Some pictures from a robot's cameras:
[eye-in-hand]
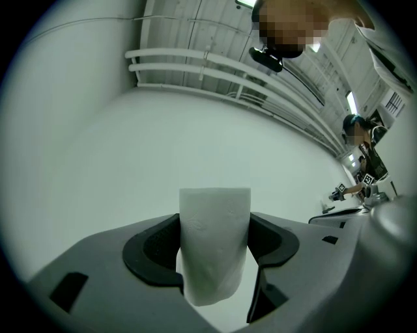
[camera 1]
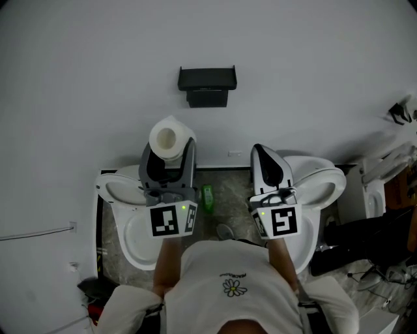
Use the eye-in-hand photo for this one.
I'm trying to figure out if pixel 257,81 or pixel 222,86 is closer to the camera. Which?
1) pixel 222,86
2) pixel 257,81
2) pixel 257,81

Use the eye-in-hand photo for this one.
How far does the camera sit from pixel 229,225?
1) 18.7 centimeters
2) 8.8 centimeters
2) 8.8 centimeters

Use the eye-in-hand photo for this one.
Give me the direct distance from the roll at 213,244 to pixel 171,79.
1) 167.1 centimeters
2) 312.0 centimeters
1) 167.1 centimeters

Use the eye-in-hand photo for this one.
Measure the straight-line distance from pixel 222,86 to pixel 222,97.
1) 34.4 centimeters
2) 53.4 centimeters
1) 34.4 centimeters

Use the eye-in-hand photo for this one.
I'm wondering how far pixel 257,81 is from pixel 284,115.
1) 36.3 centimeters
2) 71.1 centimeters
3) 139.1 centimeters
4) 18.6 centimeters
2) 71.1 centimeters

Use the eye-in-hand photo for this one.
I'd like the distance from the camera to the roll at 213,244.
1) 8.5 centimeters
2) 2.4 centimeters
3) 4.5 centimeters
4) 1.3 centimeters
1) 8.5 centimeters

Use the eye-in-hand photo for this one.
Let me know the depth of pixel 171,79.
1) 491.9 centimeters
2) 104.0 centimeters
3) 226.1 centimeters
2) 104.0 centimeters

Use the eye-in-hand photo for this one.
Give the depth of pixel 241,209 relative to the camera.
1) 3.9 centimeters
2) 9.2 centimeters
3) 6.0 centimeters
2) 9.2 centimeters

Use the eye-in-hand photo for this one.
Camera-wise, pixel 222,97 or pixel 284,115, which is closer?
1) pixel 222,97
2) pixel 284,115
1) pixel 222,97

